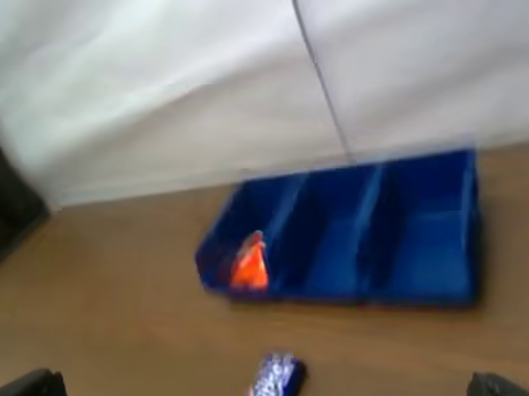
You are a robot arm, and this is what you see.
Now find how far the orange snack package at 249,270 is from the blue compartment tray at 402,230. about 18.5 centimetres
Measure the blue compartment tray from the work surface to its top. about 8.5 centimetres
